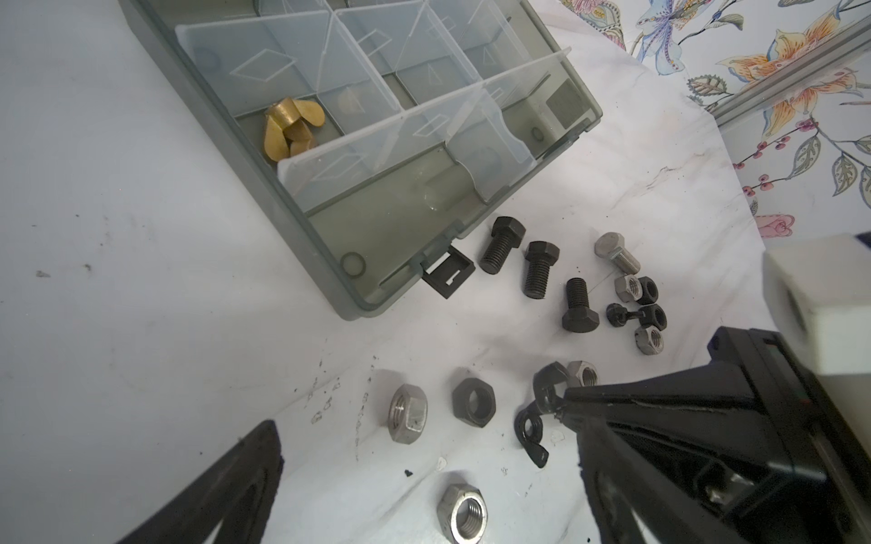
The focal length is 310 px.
> Would the hand remain short of the black nut @ <476, 416> following a 10 cm forward move along its axis? (yes/no)
no
> The distance from the gripper fingertips to the silver screw @ <609, 248> is what?
27.4 cm
> how far in front of the tool tip is the silver nut @ <461, 511>, along the approach
3.0 cm
> Give the vertical distance between the gripper's pointing direction and the silver nut @ <461, 511> in the hand-mounted camera view.
9.7 cm down
> How much lateral travel brings the tool tip in line with the black nut @ <476, 416>?
2.9 cm right
> Tell me the sideways distance I'd have to cover to line up with the silver nut @ <461, 511>.
1.7 cm right
